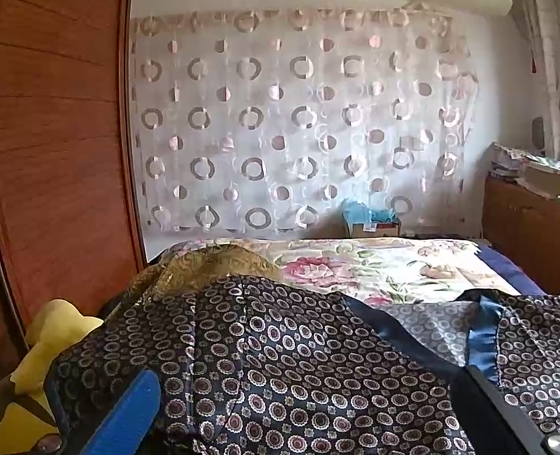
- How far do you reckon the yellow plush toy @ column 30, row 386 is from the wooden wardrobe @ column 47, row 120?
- 2.2ft
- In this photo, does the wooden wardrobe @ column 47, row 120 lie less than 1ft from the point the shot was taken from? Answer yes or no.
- No
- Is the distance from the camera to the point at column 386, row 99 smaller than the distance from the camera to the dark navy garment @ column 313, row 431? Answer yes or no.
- No
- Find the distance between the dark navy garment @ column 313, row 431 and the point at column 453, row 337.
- 0.7ft
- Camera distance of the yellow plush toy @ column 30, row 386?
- 1.3ft
